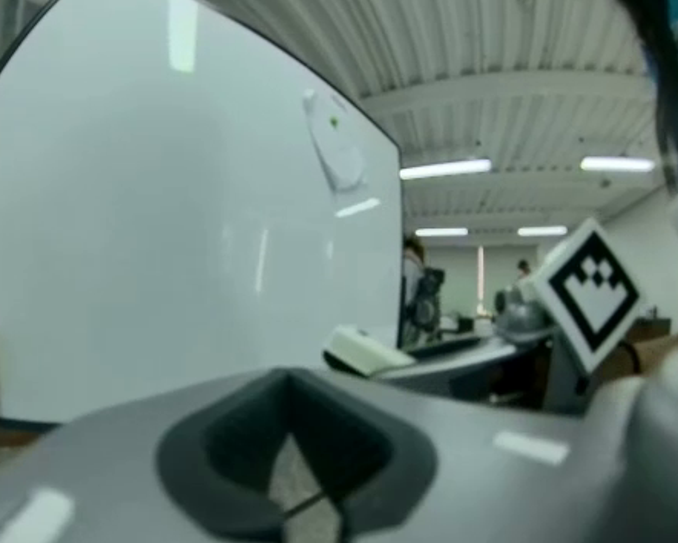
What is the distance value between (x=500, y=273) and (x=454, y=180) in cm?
334.5

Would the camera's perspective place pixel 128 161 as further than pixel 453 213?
No

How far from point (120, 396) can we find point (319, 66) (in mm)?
2513

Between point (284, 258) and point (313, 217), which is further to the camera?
point (313, 217)

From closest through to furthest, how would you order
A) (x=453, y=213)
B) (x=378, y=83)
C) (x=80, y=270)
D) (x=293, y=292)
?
(x=80, y=270), (x=293, y=292), (x=378, y=83), (x=453, y=213)

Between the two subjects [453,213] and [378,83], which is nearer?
[378,83]

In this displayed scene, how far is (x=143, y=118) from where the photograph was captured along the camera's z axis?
24.3cm

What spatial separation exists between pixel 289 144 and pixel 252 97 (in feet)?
0.457

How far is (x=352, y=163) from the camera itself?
680 millimetres

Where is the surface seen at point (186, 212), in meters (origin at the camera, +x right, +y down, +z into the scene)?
(-0.248, -0.097, 0.317)

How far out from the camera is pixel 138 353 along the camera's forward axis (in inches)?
10.23

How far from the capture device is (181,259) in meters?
0.314

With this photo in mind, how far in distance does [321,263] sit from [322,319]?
0.143 metres

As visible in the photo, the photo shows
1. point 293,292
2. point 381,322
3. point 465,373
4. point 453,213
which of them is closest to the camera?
point 465,373

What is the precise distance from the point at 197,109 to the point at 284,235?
311 millimetres

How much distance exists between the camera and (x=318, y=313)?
1.853 feet

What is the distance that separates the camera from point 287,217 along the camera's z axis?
48.6 centimetres

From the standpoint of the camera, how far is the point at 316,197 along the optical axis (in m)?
0.561

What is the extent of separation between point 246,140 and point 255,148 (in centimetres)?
2.6

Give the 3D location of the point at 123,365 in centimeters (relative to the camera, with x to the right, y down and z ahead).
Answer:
(-31.1, 15.2, 24.0)

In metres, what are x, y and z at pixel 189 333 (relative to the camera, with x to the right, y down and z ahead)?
(-0.242, 0.109, 0.325)

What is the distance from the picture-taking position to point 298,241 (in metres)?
0.511

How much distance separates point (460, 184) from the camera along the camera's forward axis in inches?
143.76
